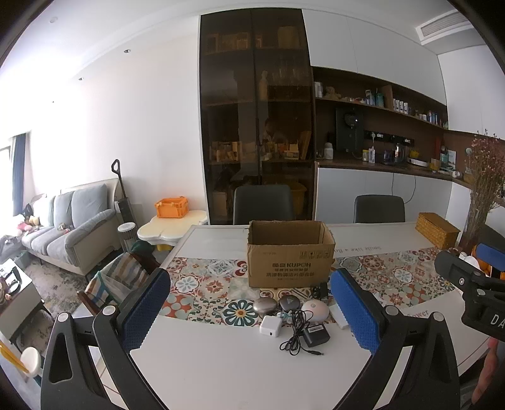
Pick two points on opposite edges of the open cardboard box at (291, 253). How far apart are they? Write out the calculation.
Physical size ≈ 20.6 cm
Edge pixels: (291, 220), (291, 288)
Size in the image = 288 − 220 = 68 px
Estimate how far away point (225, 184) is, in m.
1.544
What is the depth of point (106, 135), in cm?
170.5
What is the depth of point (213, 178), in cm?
151.4
